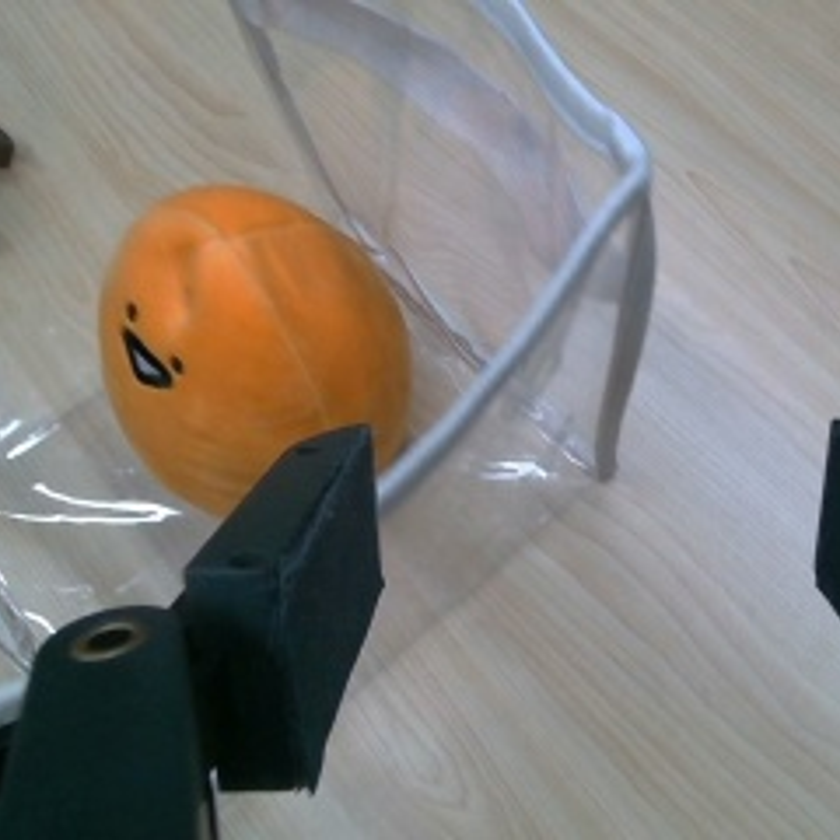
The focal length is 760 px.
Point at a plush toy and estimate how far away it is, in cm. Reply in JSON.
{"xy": [253, 323], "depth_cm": 24.7}
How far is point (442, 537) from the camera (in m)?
0.343
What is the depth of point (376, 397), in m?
0.278
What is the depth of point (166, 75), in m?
0.448
